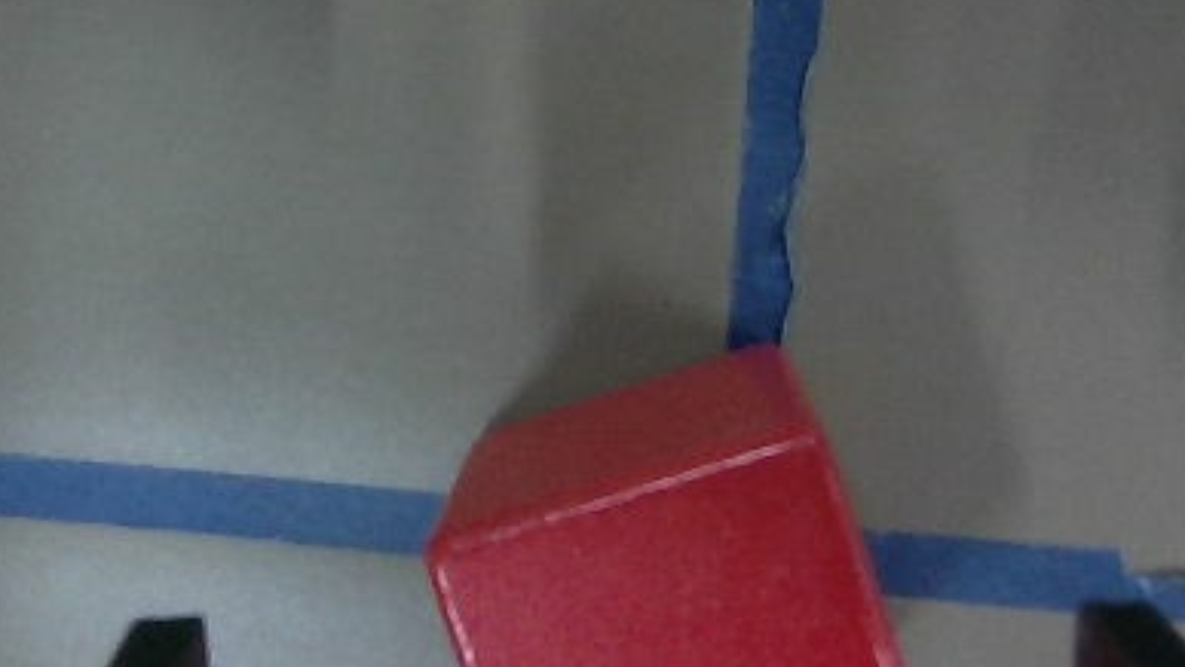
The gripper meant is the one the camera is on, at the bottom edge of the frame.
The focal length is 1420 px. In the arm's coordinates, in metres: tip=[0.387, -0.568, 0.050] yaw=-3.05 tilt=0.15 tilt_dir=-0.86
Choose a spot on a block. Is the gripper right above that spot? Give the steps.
Block: at (678, 622)
Going straight down, the gripper lands at: (632, 625)
Offset right in the picture ≈ 0.005 m
Offset up in the picture ≈ 0.001 m
Picture right, in the arm's axes = (cos(yaw), sin(yaw)) = (cos(-3.05), sin(-3.05)) = (-0.996, -0.091)
Picture up, in the arm's axes = (-sin(yaw), cos(yaw)) = (0.091, -0.996)
Move = offset right × picture right + offset up × picture up = 0.005 × (-0.996, -0.091) + 0.001 × (0.091, -0.996) = (-0.005, -0.001) m
Target = tip + move = (0.387, -0.568) + (-0.005, -0.001) = (0.382, -0.569) m
Distance to move = √((-0.005)² + (-0.001)²) = 0.005 m
Lined up (within 0.02 m)? 0.005 < 0.02, so yes
